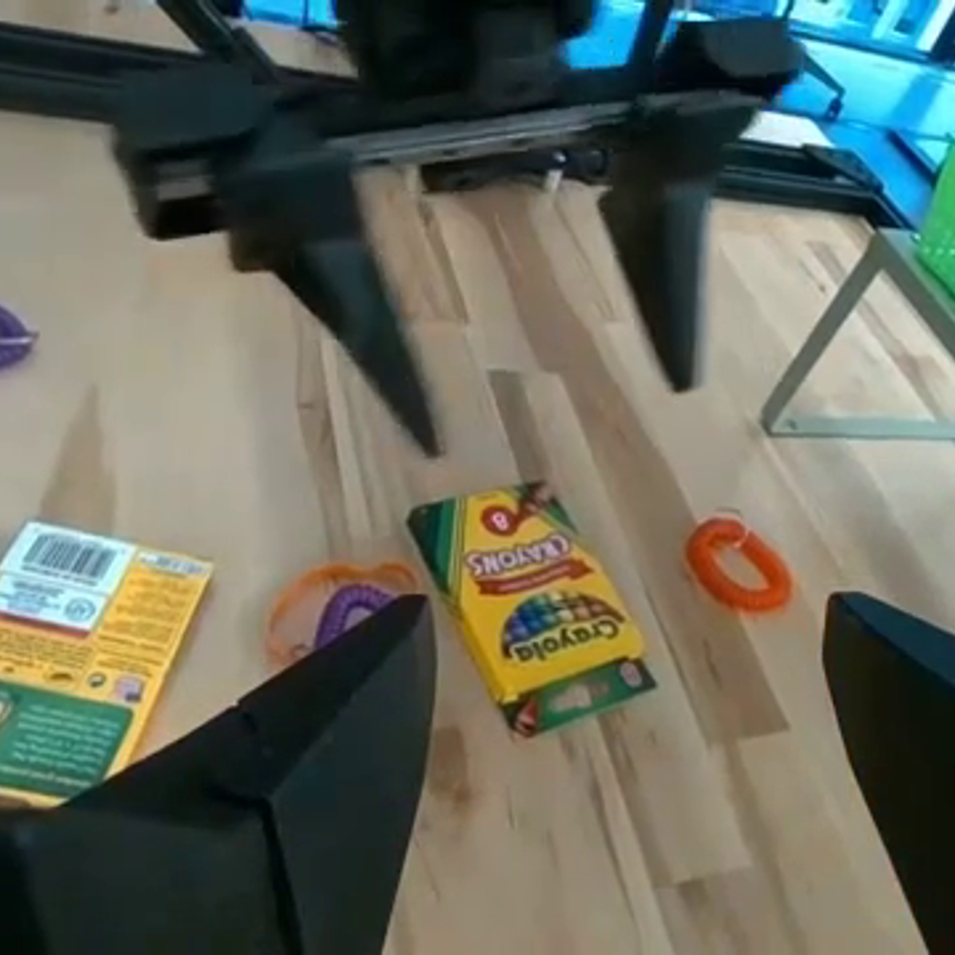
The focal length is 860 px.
- If the wrist camera rolled 180 degrees about its lens axis, on which side of the orange coil @ (722, 531) would the purple coil @ (3, 343) appear, left or right?
- Right
- To push the orange coil @ (722, 531) off the farther of the photo's left and right edges, which side of it do I poke, right or left?
- Right
- If you guide a person facing the camera toward the purple coil @ (3, 343) by clock directions, with 12 straight ahead, is it closer to 3 o'clock or 9 o'clock?
- 3 o'clock
